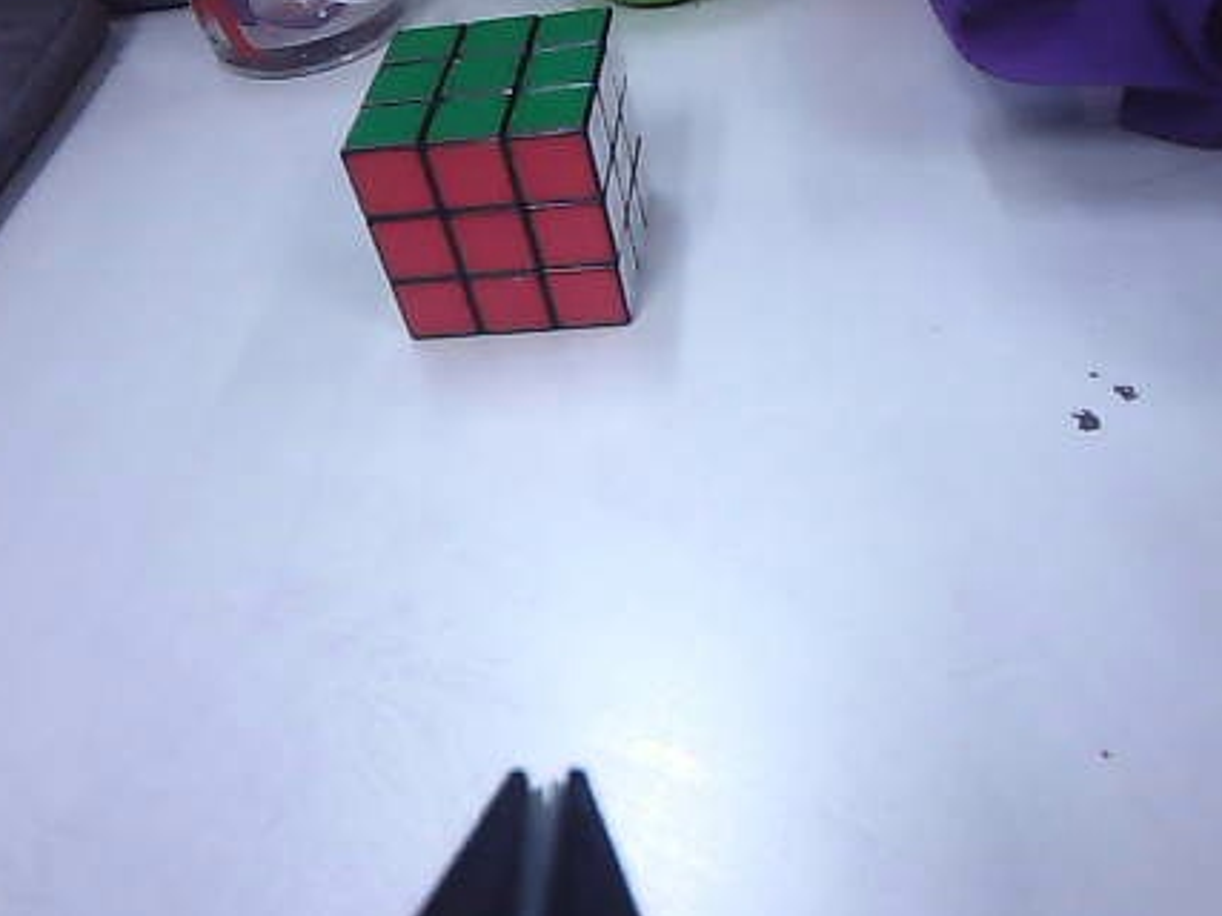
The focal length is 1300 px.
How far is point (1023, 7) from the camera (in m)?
0.32
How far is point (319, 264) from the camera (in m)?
0.36
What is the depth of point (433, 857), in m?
0.22
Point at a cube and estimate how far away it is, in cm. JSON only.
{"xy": [493, 150], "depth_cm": 28.8}
